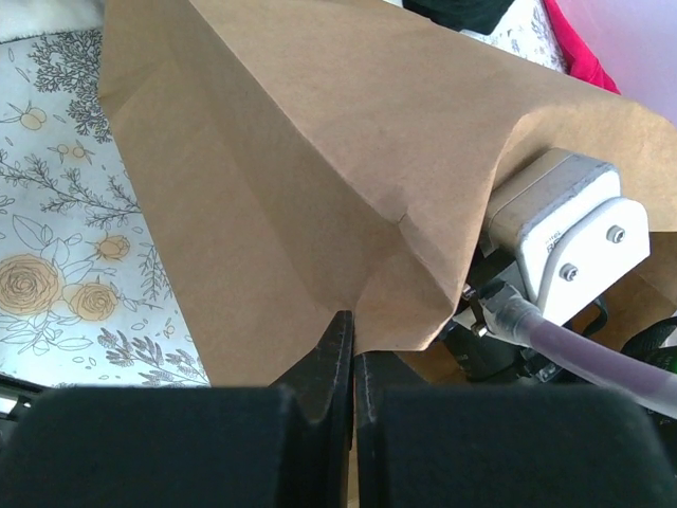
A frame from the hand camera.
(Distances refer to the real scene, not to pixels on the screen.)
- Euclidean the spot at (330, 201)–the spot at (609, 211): 8.3 cm
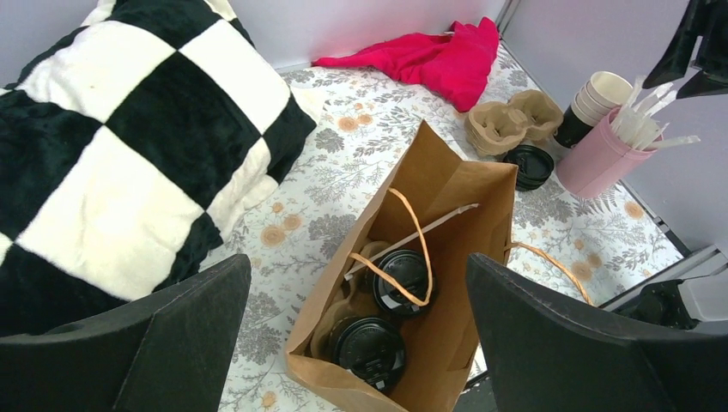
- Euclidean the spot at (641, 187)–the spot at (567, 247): 31.3 cm
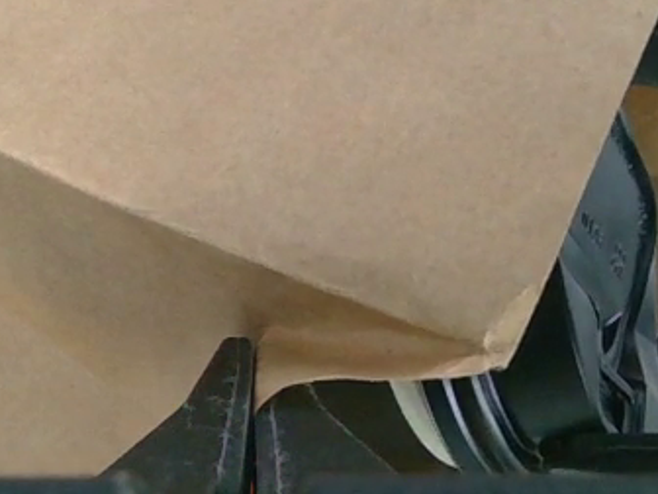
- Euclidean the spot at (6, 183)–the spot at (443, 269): 7.0 cm
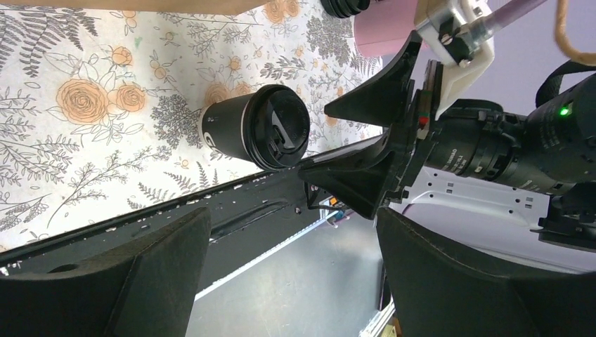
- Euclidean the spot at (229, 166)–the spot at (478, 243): 64.1 cm
